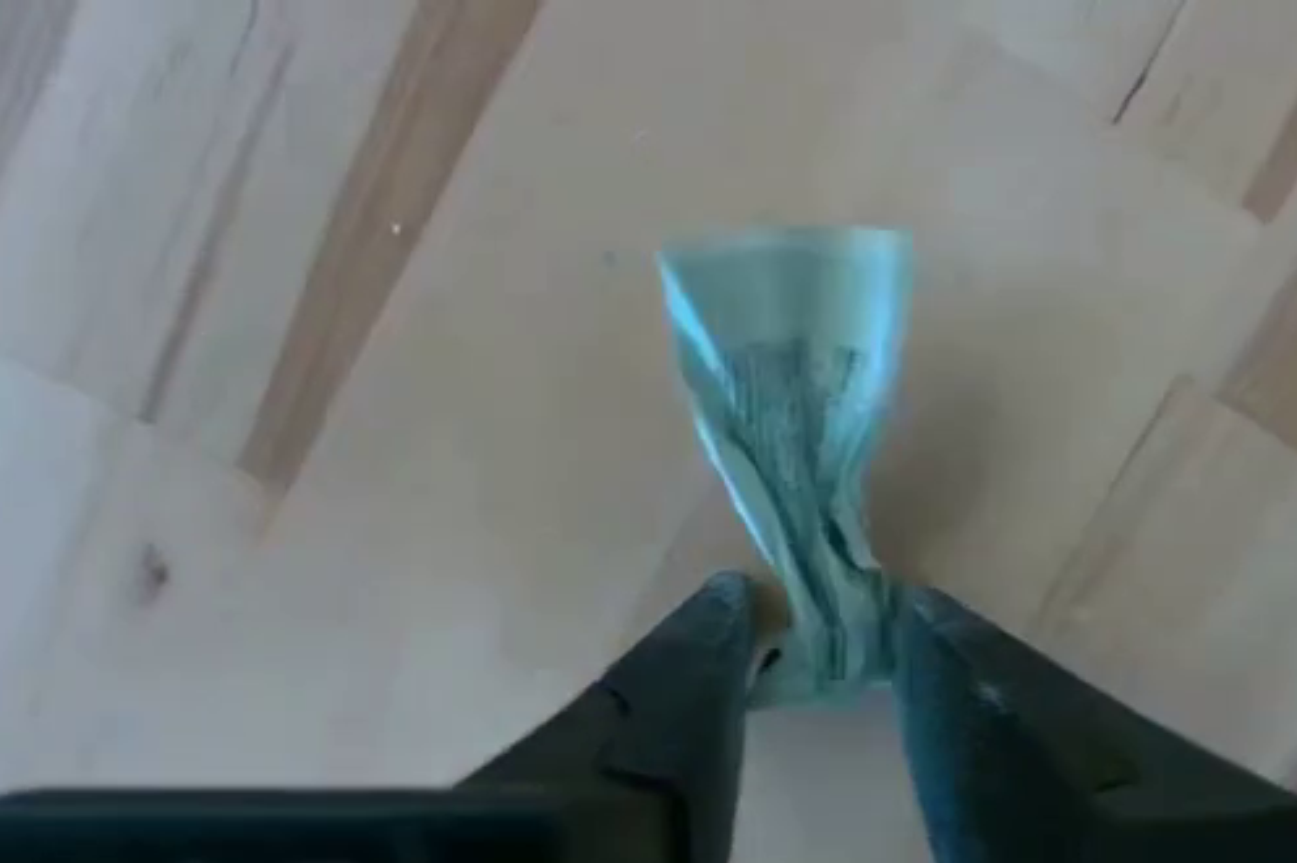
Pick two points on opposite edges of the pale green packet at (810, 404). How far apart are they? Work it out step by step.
Actual size ≈ 5.2 cm
Edge pixels: (780, 230), (860, 686)
Apparent size = √((860 − 780)² + (686 − 230)²) = 463 px
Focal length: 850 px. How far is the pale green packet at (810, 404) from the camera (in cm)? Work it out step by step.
Distance = focal length × actual size / apparent size = 850 × 5.2 / 463 = 9.5 cm
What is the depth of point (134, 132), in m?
0.09
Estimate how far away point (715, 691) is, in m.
0.08
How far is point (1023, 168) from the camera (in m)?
0.09
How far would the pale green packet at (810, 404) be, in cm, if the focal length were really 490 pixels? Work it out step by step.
Distance = focal length × actual size / apparent size = 490 × 5.2 / 463 = 5.5 cm
